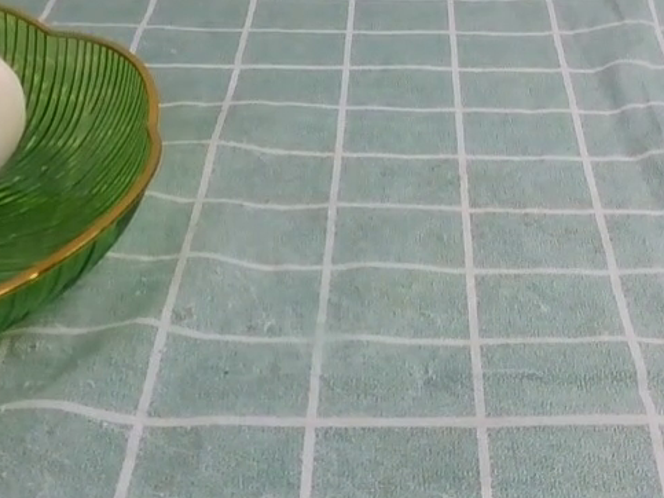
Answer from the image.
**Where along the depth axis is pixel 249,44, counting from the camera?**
approximately 22.9 inches

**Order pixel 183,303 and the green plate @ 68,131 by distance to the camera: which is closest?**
pixel 183,303

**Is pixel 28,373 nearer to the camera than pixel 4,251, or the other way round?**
pixel 28,373

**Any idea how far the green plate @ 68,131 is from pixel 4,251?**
approximately 2.5 inches

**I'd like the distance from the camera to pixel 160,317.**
approximately 15.6 inches

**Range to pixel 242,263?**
approximately 16.7 inches

